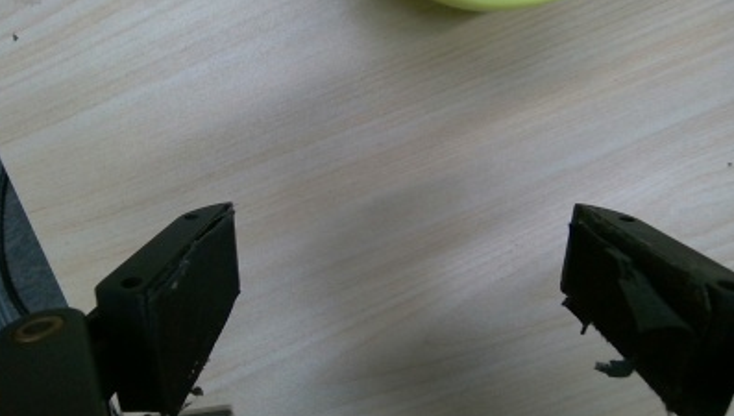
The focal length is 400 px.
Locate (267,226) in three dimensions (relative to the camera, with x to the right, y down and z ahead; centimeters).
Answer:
(-3.5, 0.6, 13.9)

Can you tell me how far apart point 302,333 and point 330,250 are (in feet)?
0.104

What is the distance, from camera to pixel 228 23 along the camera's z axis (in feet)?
0.438

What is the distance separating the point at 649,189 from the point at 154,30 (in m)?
0.179

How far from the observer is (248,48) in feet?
0.441

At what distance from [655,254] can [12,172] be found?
188 mm

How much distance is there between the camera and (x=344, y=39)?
0.135 meters

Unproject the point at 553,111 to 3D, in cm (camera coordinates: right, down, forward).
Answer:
(6.4, -3.3, 13.8)

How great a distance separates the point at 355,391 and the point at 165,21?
144 millimetres

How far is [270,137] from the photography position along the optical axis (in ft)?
0.450

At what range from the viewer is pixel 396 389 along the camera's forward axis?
0.145m

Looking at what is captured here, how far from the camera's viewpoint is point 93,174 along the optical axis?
0.137m

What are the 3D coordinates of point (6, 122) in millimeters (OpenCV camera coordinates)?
(-124, -29, 136)

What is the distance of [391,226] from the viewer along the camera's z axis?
5.52 inches

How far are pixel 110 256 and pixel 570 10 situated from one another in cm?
18.0

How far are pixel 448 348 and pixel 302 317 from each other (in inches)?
2.10

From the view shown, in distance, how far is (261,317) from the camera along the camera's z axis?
14.2 cm

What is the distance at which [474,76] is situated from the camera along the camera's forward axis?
0.136 meters
